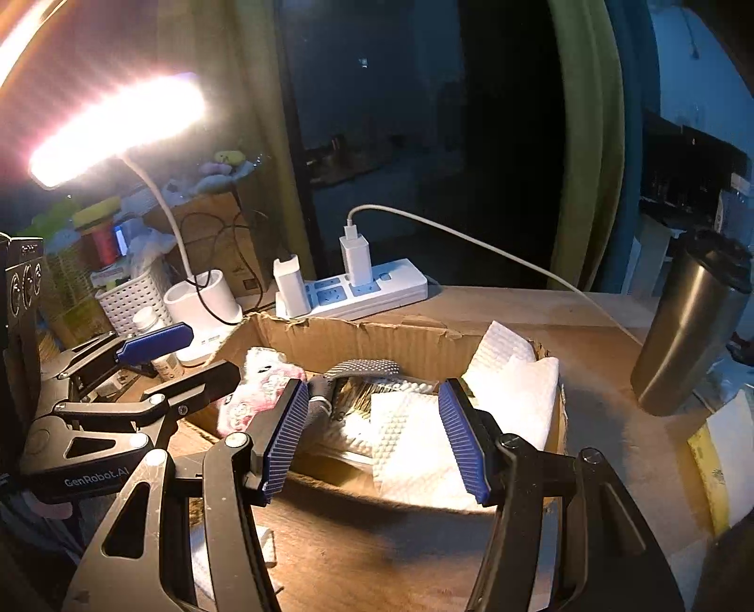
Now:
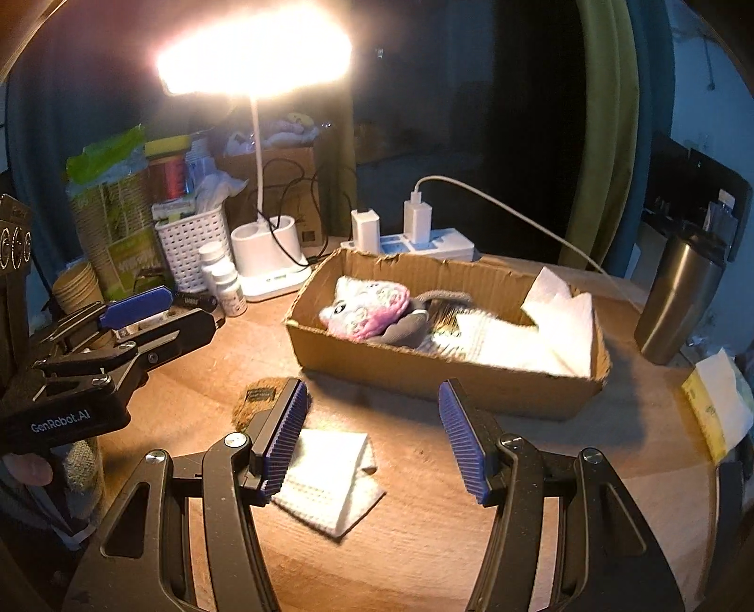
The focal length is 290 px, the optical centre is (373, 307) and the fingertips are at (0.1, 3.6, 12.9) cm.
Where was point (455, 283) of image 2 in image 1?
[379, 349]
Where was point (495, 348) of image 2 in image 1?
[414, 442]
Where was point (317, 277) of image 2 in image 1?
[222, 351]
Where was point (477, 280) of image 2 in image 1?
[405, 345]
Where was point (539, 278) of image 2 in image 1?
[487, 336]
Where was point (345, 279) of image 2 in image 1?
[255, 351]
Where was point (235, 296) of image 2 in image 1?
[167, 365]
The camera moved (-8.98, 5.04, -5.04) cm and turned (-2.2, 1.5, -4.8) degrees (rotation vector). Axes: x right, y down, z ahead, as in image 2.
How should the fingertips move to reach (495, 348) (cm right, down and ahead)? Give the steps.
In image 1: (414, 442)
Lens distortion: too large to triangulate
Estimated depth: about 23.2 cm
Right of the camera: about 10.6 cm
Down from the camera: about 3.5 cm
Offset = (right, down, depth) - fingertips = (10.6, 3.5, 23.2) - (0.1, 3.6, 12.9) = (10.5, -0.1, 10.3) cm
Is that point where the fingertips would close? no
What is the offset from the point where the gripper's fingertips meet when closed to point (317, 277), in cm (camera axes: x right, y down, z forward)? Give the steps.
In image 1: (222, 351)
Lens distortion: too large to triangulate
Estimated depth: about 27.8 cm
Right of the camera = (x - centre x) * depth / focal length = (317 - 373) * 27.8 / 290 = -5.4 cm
Down from the camera = (y - centre y) * depth / focal length = (277 - 307) * 27.8 / 290 = -2.9 cm
Offset = (right, down, depth) - fingertips = (-5.4, -2.9, 27.8) - (0.1, 3.6, 12.9) = (-5.5, -6.5, 14.9) cm
Is that point where the fingertips would close? no
